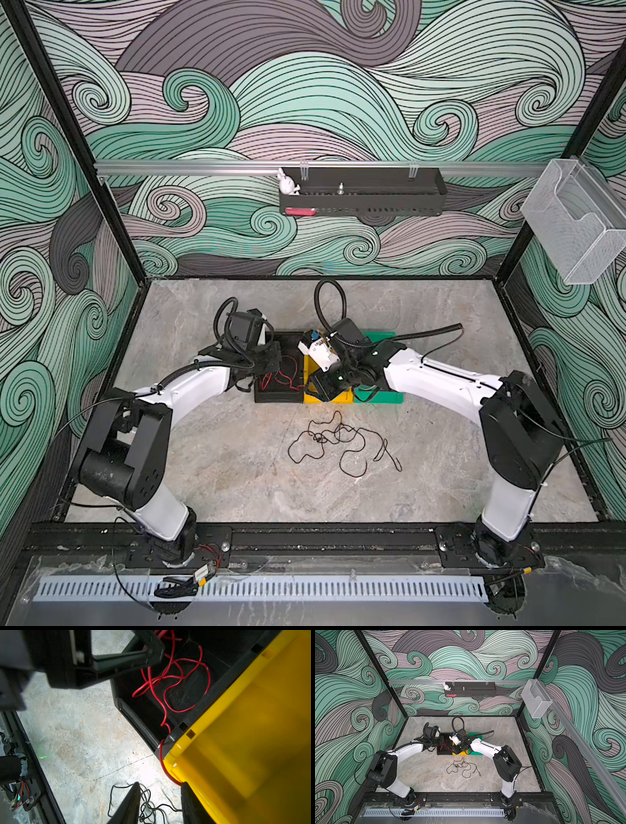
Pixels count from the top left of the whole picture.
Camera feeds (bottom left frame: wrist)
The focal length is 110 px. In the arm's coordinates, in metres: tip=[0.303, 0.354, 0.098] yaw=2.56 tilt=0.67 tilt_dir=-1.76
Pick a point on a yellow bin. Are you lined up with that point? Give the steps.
Yellow bin: at (252, 714)
Where the gripper would land if it went straight down: (169, 772)
Offset right in the picture: about 0.112 m
Offset up in the picture: about 0.074 m
Picture right, in the arm's axes = (cos(yaw), sin(yaw)) = (cos(2.56), sin(2.56)) = (-0.836, 0.549)
Picture up, in the arm's axes = (-sin(yaw), cos(yaw)) = (-0.549, -0.836)
Move = offset right * picture right + offset up * picture up = 0.112 * (-0.836, 0.549) + 0.074 * (-0.549, -0.836) = (-0.134, 0.000) m
Target = tip + move = (0.303, 0.354) + (-0.134, 0.000) = (0.169, 0.354) m
Distance to move = sqrt((-0.134)^2 + 0.000^2) = 0.134 m
Lined up (within 0.02 m)? 0.134 >= 0.02, so no
